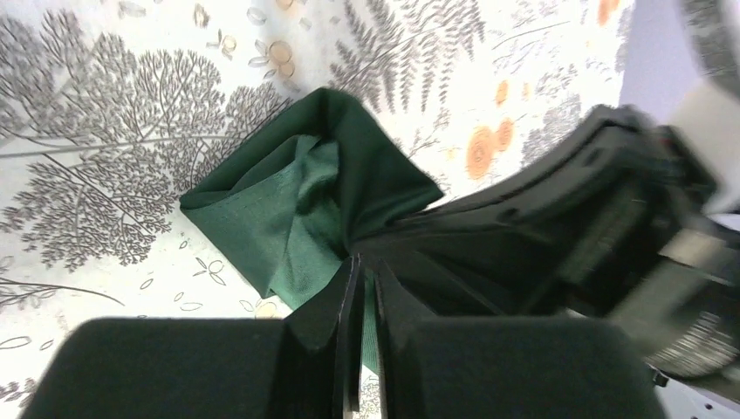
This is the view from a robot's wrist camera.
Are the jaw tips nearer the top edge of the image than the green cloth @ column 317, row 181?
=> No.
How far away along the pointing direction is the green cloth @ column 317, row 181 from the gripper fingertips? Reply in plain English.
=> 4.1 cm or so.
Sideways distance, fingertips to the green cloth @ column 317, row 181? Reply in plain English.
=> For the green cloth @ column 317, row 181: 2.3 cm to the left.
